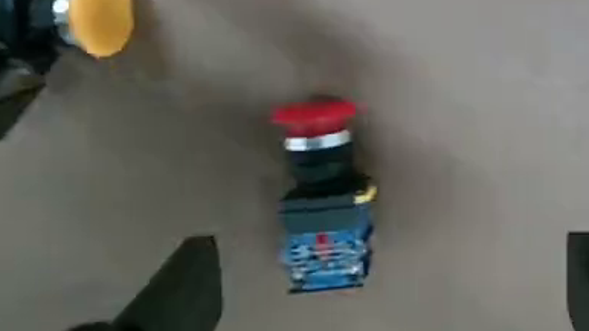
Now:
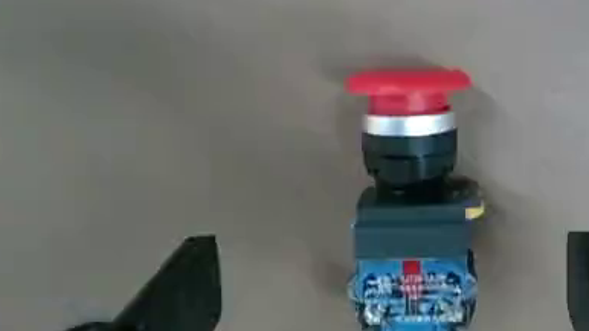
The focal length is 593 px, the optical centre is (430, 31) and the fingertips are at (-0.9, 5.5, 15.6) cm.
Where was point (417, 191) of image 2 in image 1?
[325, 186]
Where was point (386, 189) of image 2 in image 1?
[303, 187]
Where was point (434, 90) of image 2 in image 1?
[336, 117]
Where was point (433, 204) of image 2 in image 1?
[337, 195]
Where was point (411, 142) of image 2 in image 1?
[319, 153]
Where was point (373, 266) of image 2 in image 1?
[295, 239]
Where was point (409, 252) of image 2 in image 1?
[321, 228]
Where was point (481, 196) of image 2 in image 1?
[371, 185]
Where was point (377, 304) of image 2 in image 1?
[300, 265]
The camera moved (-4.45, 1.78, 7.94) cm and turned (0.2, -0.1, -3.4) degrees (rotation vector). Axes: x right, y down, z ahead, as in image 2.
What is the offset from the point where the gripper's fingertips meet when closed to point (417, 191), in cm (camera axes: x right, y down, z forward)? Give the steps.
Same point in image 1: (325, 186)
Lens distortion: small
With the camera's turn undone = (325, 186) rotated by (-0.2, 0.1, 3.4) degrees = (317, 182)
Parallax in x = 317 − 417 = -100 px
Pixels from centre = 317 − 430 = -113 px
Depth = (focal length × move right − pixels from centre × move ahead) ÷ parallax = (593 × (-4.45) − (-113) × 7.94) ÷ (-100) = (-2638.85 − (-897.22)) ÷ (-100) = -1741.63 ÷ (-100) = 17.4 cm
Right of the camera = (x − centre x) × depth ÷ focal length = (417 − 430) × 17.4 ÷ 593 = -0.4 cm
Down from the camera = (y − centre y) × depth ÷ focal length = (191 − 31) × 17.4 ÷ 593 = 4.7 cm
From the fingertips = (right, down, depth) − fingertips = (-0.4, 4.7, 17.4) − (-0.9, 5.5, 15.6) = (0.5, -0.8, 1.8) cm
Between the fingers? no
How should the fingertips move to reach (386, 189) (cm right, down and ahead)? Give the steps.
Same point in image 1: (303, 187)
Lens distortion: small
With the camera's turn undone = (303, 187) rotated by (-0.2, 0.1, 3.4) degrees = (295, 181)
Parallax in x = 295 − 386 = -91 px
Pixels from centre = 295 − 430 = -135 px
Depth = (focal length × move right − pixels from centre × move ahead) ÷ parallax = (593 × (-4.45) − (-135) × 7.94) ÷ (-91) = (-2638.85 − (-1071.9)) ÷ (-91) = -1566.95 ÷ (-91) = 17.2 cm
Right of the camera = (x − centre x) × depth ÷ focal length = (386 − 430) × 17.2 ÷ 593 = -1.3 cm
Down from the camera = (y − centre y) × depth ÷ focal length = (189 − 31) × 17.2 ÷ 593 = 4.6 cm
From the fingertips = (right, down, depth) − fingertips = (-1.3, 4.6, 17.2) − (-0.9, 5.5, 15.6) = (-0.4, -0.9, 1.6) cm
Between the fingers? no
